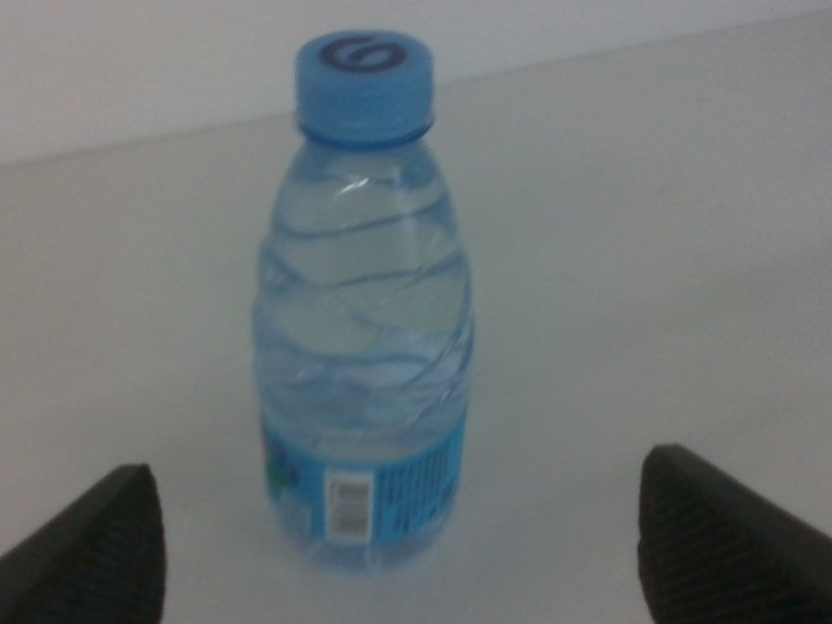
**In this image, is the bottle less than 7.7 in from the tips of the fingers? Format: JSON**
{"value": true}

